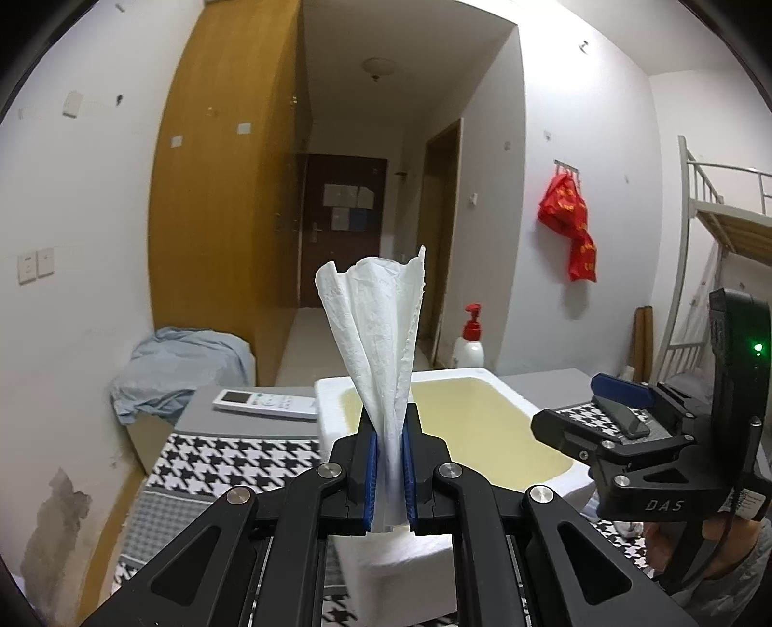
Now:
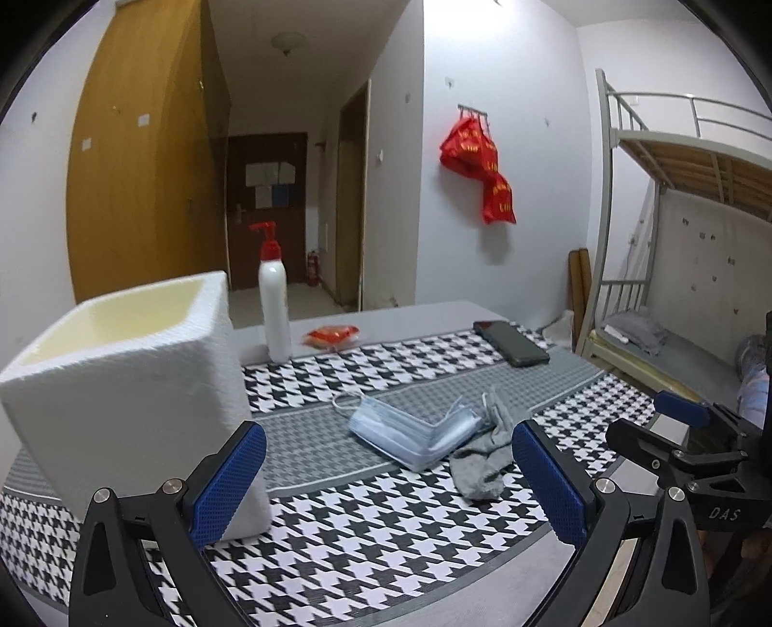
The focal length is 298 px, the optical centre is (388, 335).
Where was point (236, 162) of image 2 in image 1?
[314, 180]
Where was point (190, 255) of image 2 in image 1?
[274, 271]
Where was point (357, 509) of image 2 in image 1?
hidden
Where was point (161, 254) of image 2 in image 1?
[254, 270]
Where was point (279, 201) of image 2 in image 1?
[355, 225]
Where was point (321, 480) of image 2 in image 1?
hidden
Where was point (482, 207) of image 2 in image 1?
[569, 264]
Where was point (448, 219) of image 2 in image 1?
[539, 274]
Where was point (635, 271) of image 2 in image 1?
[693, 332]
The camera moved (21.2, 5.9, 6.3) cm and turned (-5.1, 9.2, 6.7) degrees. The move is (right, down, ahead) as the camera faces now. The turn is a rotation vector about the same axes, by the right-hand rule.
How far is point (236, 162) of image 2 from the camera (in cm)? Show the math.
In image 1: (314, 180)
Lens distortion: too large to triangulate
Depth by eye ≈ 287.1 cm
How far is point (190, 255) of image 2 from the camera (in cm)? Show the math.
In image 1: (274, 271)
Lens distortion: too large to triangulate
Depth by eye ≈ 161.8 cm
